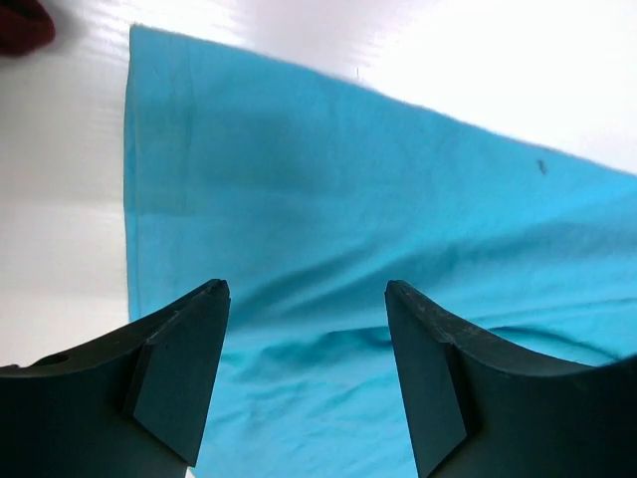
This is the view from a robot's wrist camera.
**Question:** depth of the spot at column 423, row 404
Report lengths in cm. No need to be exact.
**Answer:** 10 centimetres from the camera.

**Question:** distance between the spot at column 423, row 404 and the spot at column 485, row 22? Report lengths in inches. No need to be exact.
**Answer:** 6 inches

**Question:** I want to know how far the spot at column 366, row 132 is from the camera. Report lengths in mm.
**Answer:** 169 millimetres or so.

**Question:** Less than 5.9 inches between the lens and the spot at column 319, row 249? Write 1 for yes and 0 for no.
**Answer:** 0

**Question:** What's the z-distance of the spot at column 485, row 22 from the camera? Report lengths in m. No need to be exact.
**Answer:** 0.15 metres or so.

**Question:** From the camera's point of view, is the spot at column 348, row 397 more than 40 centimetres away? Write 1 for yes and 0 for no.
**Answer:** 0

